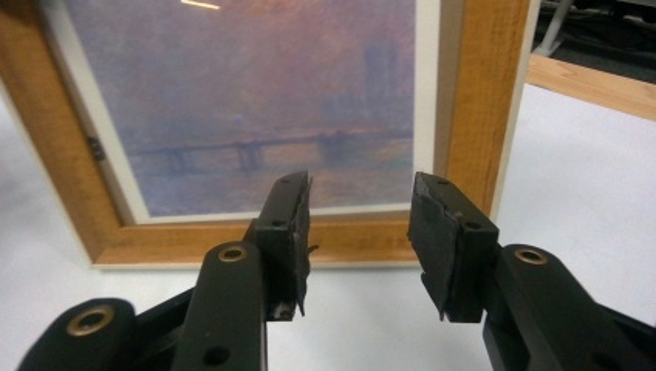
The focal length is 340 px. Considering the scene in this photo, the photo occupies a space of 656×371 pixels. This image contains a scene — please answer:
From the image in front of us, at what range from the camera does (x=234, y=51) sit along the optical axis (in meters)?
0.161

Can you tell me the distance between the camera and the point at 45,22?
159 millimetres

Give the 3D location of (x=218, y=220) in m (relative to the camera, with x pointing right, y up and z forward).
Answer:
(-0.067, -0.022, 0.206)

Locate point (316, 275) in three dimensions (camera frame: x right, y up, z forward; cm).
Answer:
(-0.7, -5.7, 21.0)

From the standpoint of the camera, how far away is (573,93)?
1.114 feet

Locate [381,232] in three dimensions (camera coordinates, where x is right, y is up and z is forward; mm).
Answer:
(32, -28, 199)

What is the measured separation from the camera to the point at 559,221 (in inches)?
8.75

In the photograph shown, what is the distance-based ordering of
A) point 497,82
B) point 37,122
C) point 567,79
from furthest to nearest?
point 567,79
point 37,122
point 497,82

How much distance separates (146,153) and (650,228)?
0.314 meters

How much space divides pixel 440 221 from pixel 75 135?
19.7cm

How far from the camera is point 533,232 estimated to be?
8.61 inches

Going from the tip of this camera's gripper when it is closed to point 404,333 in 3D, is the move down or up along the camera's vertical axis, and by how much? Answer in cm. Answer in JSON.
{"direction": "down", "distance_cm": 7.5}

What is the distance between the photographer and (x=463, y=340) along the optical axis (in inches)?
7.07

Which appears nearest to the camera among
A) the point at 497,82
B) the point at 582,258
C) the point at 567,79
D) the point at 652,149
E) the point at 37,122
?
the point at 497,82

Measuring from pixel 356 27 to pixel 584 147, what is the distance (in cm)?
22.4

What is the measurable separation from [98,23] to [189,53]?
0.044 metres

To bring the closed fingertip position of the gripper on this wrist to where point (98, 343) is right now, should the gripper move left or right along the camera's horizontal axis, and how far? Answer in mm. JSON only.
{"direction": "left", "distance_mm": 43}

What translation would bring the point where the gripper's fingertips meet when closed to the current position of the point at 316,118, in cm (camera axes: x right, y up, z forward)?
(-1.5, 4.1, 6.3)

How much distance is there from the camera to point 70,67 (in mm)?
168

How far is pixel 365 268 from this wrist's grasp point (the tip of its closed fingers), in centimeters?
10.9

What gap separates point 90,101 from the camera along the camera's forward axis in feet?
0.577

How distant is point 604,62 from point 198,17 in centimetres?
180.5

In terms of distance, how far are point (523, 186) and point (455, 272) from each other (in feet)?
0.676

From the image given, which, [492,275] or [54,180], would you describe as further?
[54,180]

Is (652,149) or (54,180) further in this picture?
(652,149)

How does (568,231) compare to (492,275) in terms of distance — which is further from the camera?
(568,231)

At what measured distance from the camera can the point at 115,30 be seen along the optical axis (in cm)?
15.9
